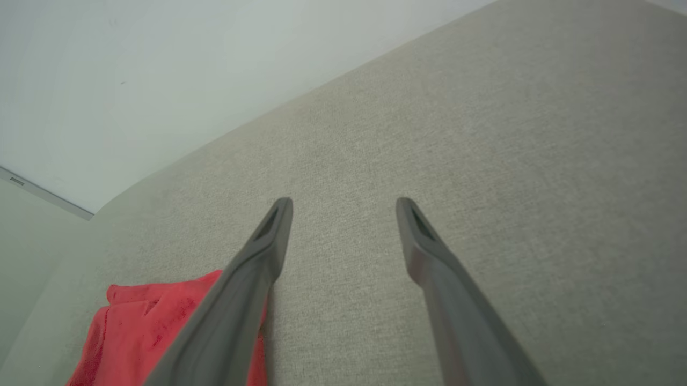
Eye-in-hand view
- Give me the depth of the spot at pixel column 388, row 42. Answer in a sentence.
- The camera depth at the spot at pixel column 388, row 42 is 55.7 cm.
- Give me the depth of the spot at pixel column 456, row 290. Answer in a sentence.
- The camera depth at the spot at pixel column 456, row 290 is 7.0 cm.
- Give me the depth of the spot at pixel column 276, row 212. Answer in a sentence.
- The camera depth at the spot at pixel column 276, row 212 is 9.6 cm.
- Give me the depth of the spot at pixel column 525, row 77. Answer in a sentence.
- The camera depth at the spot at pixel column 525, row 77 is 24.6 cm.
